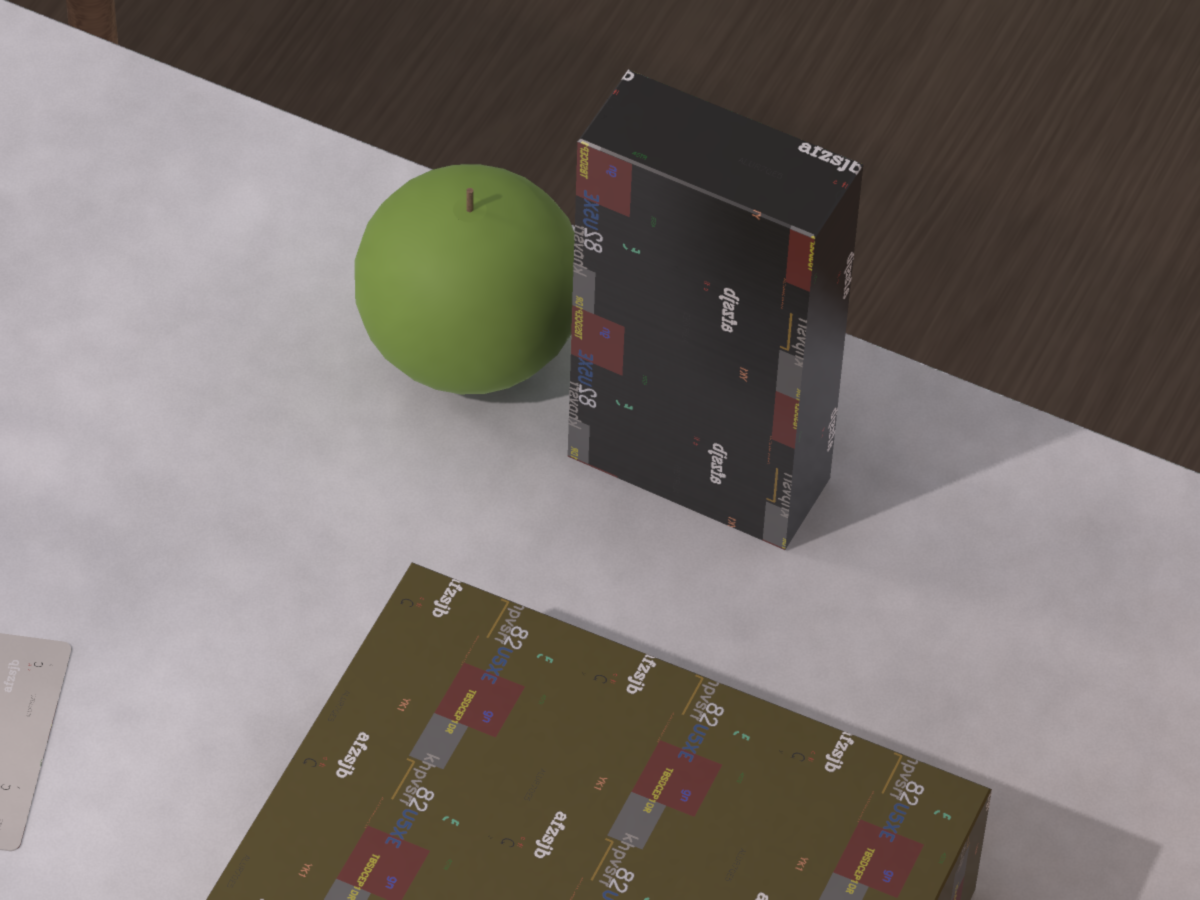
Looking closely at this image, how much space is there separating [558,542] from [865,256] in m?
1.282

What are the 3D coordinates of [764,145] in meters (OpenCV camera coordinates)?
(0.054, -0.100, 1.506)

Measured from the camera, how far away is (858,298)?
2.857 meters

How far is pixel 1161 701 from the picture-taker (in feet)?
5.192

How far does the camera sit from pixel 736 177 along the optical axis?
4.913 feet

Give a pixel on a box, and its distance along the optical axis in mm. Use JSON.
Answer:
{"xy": [709, 306], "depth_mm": 1536}

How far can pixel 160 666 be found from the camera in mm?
1581

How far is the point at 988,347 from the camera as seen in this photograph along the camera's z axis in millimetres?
2835

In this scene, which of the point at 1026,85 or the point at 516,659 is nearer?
the point at 516,659

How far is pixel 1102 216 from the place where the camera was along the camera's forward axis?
2.903 m

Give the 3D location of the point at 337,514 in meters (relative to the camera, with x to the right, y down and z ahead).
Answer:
(-0.092, 0.023, 1.623)

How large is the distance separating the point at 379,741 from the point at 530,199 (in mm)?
230

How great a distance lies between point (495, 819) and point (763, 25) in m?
1.580

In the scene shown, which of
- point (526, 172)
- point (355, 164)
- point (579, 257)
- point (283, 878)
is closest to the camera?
point (283, 878)

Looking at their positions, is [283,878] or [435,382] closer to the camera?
[283,878]

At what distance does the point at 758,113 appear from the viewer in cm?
294.9

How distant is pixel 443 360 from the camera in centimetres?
161.3

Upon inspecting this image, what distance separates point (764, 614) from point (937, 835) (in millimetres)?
153
